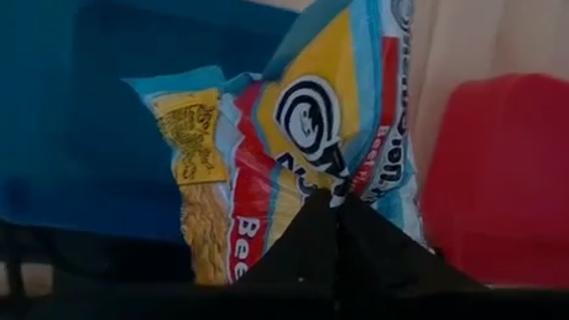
Straight-line distance, the spot at <454, 156> to the spot at <243, 189> in centimeters? 18.4 cm
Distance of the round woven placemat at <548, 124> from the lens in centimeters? No round woven placemat in view
Based on this photo, what's the distance between the spot at <205, 236> and the spot at <241, 220> in centimeters? 2.0 cm
